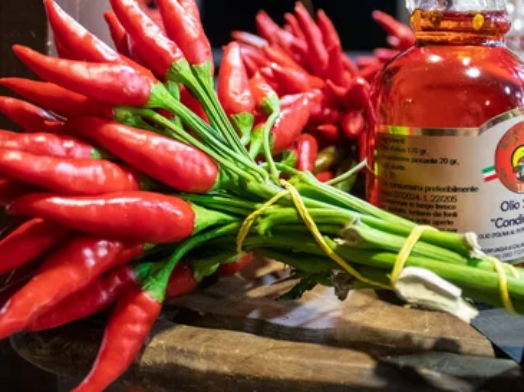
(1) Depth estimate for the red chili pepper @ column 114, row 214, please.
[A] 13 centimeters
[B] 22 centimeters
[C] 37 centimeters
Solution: C
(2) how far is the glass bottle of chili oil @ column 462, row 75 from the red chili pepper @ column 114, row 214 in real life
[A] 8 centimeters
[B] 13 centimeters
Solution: B
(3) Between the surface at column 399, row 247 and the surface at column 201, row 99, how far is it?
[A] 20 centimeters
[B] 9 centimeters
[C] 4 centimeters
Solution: B
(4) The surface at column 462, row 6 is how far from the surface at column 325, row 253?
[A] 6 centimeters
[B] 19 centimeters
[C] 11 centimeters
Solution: C
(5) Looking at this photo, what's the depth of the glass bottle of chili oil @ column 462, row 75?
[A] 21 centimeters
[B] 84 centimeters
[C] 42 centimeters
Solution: C
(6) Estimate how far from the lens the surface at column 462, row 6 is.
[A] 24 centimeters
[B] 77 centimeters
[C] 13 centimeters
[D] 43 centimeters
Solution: D
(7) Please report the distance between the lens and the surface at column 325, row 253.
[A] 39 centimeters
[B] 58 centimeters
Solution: A
